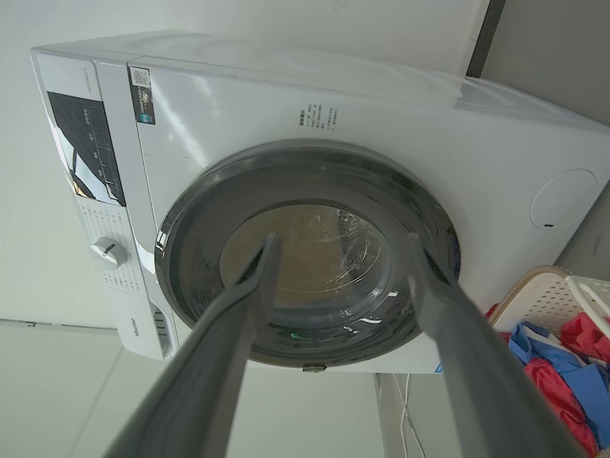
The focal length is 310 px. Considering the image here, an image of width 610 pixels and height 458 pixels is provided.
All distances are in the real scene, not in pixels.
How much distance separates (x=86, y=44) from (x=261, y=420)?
1333mm

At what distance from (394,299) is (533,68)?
62.7 centimetres

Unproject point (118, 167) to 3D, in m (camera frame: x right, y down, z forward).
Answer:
(-0.260, -0.086, 0.462)

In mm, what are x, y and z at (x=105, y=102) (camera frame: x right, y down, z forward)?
(-250, -160, 413)

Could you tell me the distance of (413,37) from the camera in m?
0.848

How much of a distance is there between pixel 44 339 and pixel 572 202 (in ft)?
6.572

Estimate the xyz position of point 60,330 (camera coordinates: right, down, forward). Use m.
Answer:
(-1.147, 0.476, 1.558)

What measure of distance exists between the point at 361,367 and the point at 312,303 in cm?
21.8

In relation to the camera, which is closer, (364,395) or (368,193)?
(368,193)

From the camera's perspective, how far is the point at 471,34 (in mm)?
832

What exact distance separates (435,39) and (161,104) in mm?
807

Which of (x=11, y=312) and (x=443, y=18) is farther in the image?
(x=11, y=312)

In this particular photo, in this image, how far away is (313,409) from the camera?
4.376 ft

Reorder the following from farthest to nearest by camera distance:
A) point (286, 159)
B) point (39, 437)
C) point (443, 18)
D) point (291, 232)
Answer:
1. point (39, 437)
2. point (443, 18)
3. point (291, 232)
4. point (286, 159)

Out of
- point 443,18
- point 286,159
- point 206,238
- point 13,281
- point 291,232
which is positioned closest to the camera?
point 286,159

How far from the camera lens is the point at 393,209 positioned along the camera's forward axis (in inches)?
16.90

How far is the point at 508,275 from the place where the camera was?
1.797ft

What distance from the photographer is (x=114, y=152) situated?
1.476 feet

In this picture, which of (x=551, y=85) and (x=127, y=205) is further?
(x=551, y=85)

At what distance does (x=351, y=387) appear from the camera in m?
1.425

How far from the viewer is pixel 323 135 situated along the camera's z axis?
0.409 metres

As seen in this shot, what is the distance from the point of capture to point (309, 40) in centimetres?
86.8

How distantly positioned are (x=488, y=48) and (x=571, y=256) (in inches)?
26.06
